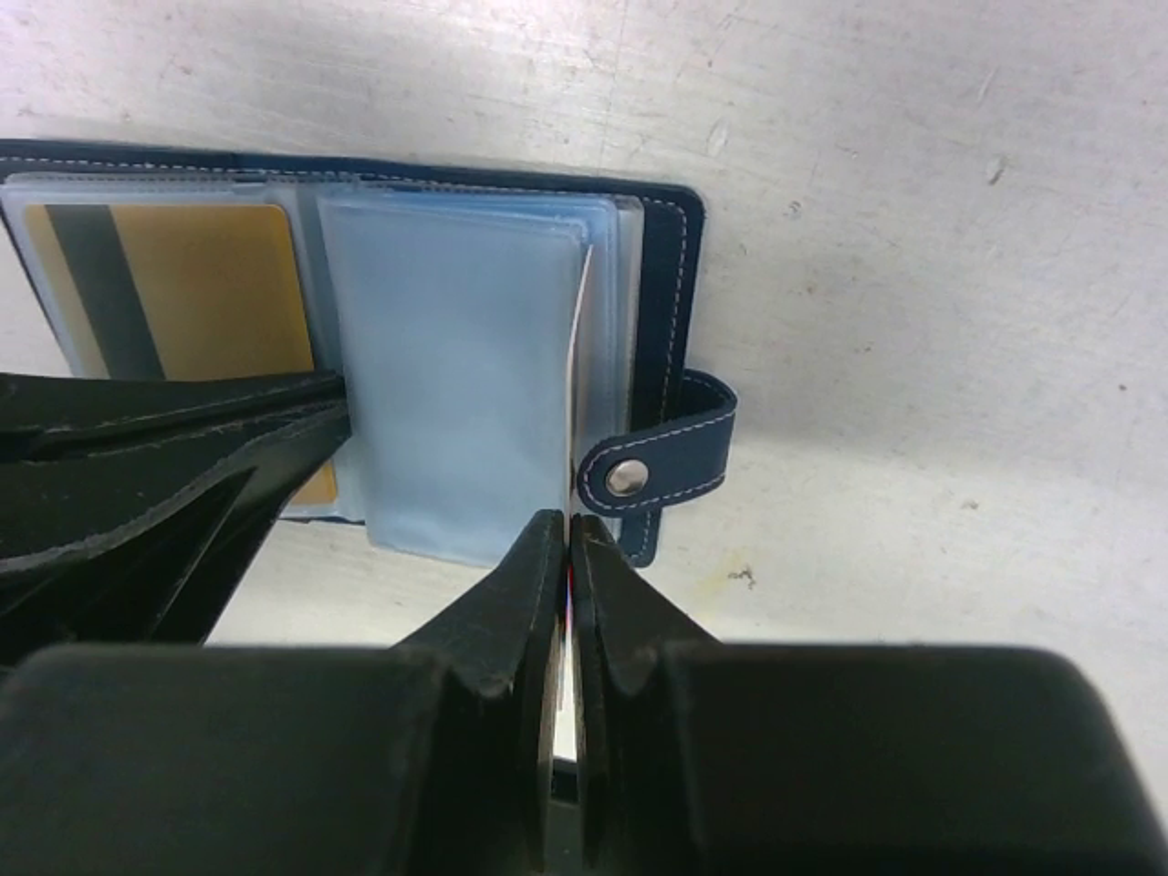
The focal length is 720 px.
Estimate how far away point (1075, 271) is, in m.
0.144
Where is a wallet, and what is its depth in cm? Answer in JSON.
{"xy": [497, 311], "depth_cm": 15.5}
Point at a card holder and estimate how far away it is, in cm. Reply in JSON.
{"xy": [699, 457], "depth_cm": 15.6}
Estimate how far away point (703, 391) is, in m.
0.167
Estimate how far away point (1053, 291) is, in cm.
14.7
